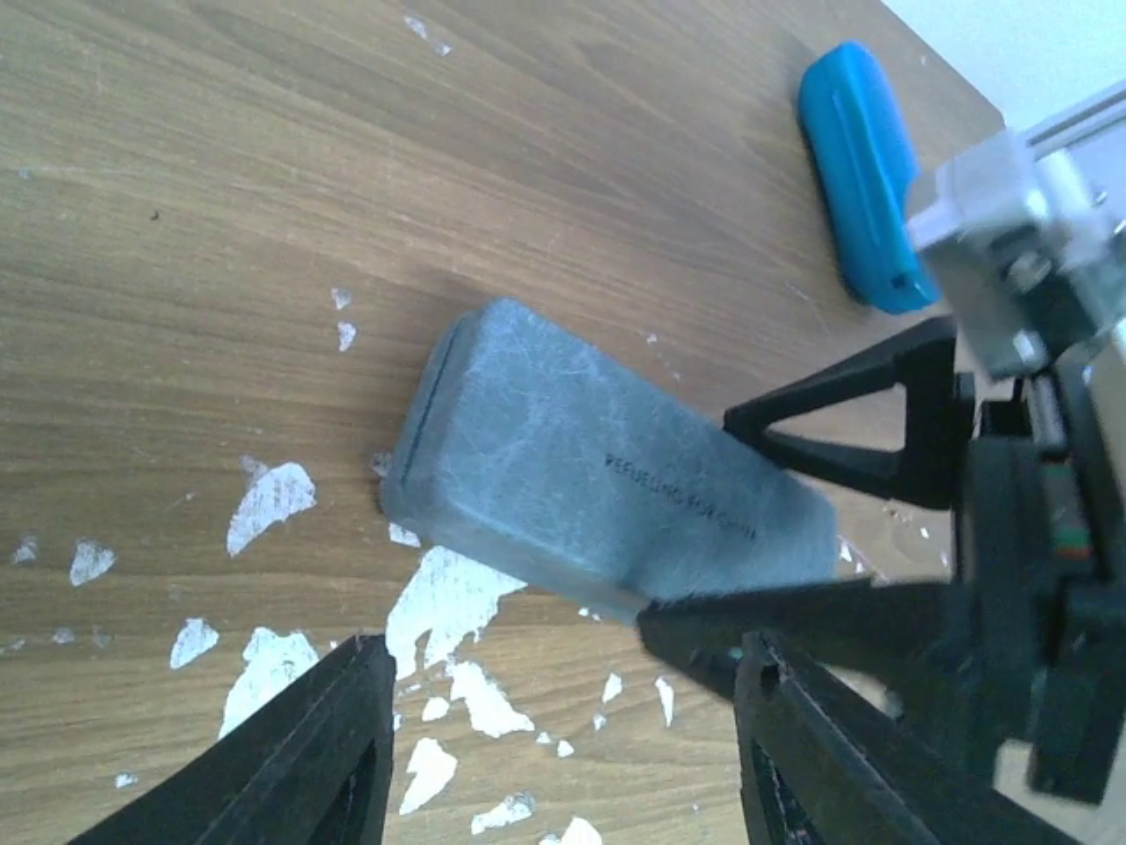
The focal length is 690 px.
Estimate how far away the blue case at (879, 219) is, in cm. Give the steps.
Actual span ≈ 15.5 cm
Endpoints: (832, 50), (905, 313)
Span in pixels = sqrt((905 - 832)^2 + (313 - 50)^2) = 273 px
Distance from the camera = focal length * actual span / span in pixels = 690 * 15.5 / 273 = 39.2 cm
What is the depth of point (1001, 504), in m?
0.14
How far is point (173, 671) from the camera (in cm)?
15.0
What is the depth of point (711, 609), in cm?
16.1
